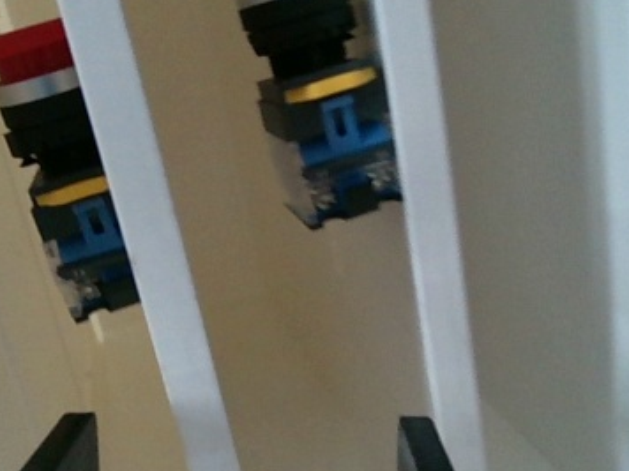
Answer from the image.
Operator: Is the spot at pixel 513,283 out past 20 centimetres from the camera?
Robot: yes
